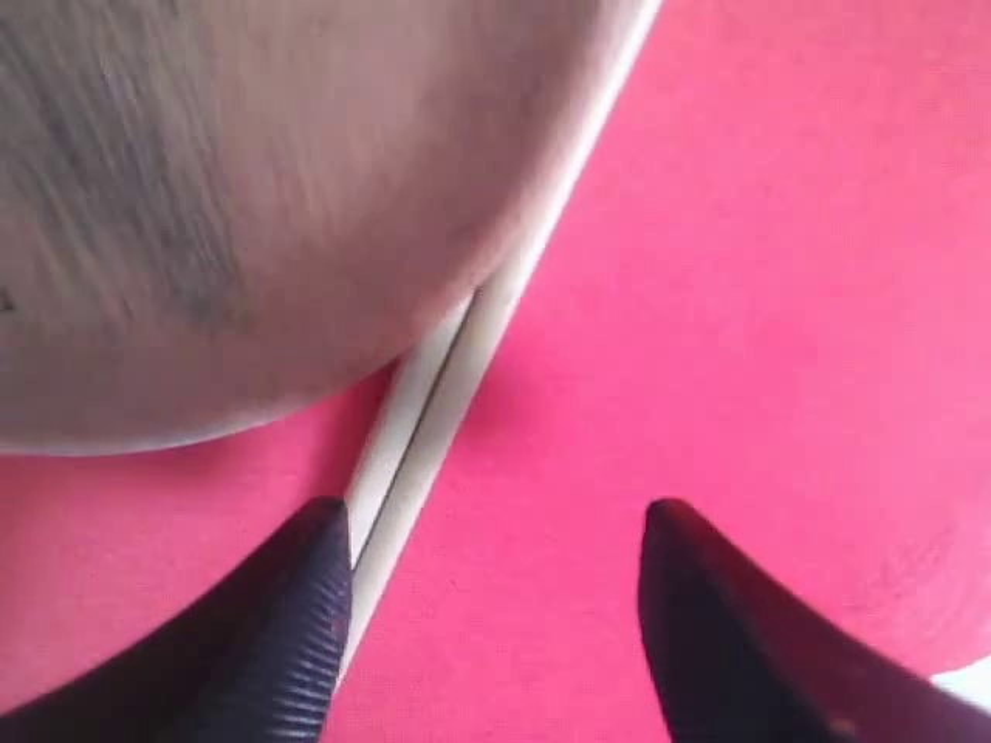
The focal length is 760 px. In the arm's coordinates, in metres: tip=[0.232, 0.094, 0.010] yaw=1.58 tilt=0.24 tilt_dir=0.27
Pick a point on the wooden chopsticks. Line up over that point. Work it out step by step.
Wooden chopsticks: at (466, 349)
Where the gripper would land: (493, 470)
Offset right in the image: about -0.005 m
Offset up in the image: about 0.026 m
Image right, in the arm's axes = (cos(yaw), sin(yaw)) = (cos(1.58), sin(1.58)) = (-0.009, 1.000)
Image up, in the arm's axes = (-sin(yaw), cos(yaw)) = (-1.000, -0.009)
Move = offset right * image right + offset up * image up = -0.005 * (-0.009, 1.000) + 0.026 * (-1.000, -0.009) = (-0.026, -0.005) m
Target = tip + move = (0.232, 0.094) + (-0.026, -0.005) = (0.206, 0.089) m
Length of the move = sqrt((-0.026)^2 + (-0.005)^2) = 0.026 m
Lined up already (within 0.02 m)? 0.026 >= 0.02, so no
